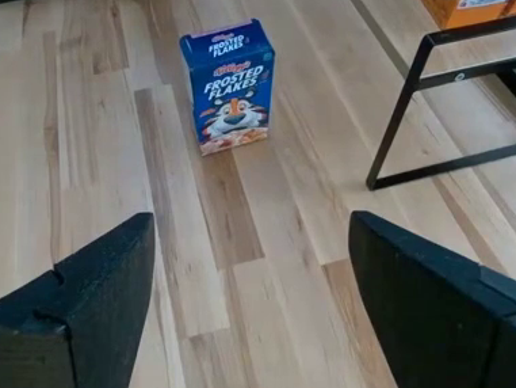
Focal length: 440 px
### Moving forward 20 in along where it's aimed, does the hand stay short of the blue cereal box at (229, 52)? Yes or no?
No.

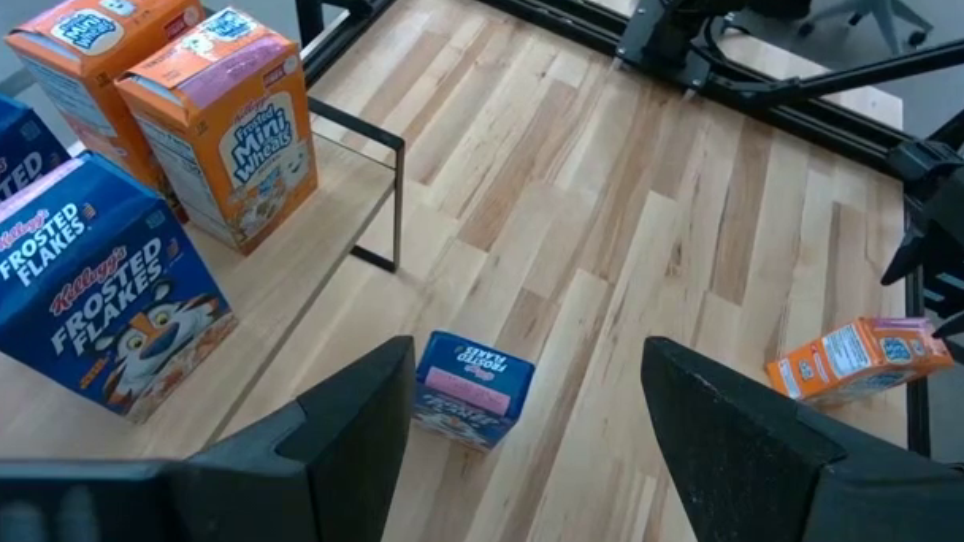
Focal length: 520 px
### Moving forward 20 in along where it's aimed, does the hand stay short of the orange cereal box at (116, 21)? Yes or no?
No.

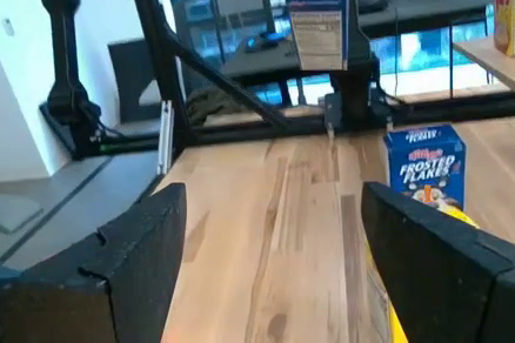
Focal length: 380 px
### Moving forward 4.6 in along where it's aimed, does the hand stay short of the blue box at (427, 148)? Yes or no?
Yes.

